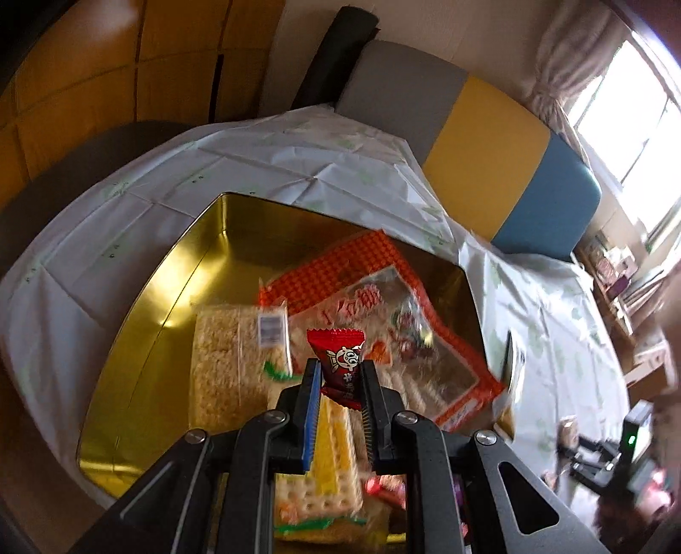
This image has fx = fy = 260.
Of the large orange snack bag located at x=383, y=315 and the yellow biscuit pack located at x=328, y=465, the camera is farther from the large orange snack bag.
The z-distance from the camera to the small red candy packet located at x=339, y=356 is 0.11 m.
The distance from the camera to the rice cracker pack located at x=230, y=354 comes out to 0.17 m.
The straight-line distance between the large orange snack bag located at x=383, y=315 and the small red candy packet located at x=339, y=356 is 0.11 m.
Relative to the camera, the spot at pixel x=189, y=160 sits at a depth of 0.34 m.
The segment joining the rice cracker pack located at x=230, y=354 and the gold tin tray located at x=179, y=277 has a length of 0.09 m.
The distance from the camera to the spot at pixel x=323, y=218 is 0.25 m.
